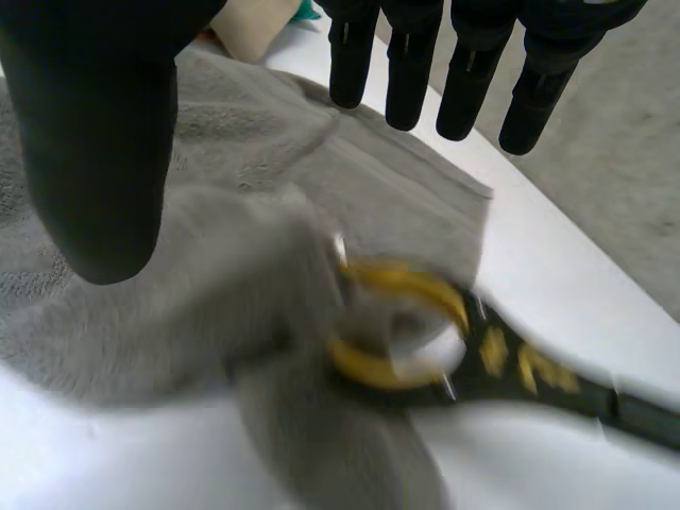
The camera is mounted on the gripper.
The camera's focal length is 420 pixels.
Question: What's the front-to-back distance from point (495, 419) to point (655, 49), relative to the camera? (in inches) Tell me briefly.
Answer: About 8.5 in further away.

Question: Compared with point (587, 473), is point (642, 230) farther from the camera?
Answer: yes

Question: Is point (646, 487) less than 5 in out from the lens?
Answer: no

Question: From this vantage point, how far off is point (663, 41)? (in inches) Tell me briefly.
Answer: Maybe 19.4 in.

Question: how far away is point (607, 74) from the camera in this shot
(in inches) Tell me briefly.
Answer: Close to 21.2 in.

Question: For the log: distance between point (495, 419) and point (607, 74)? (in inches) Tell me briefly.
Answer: Looks like 19.4 in.

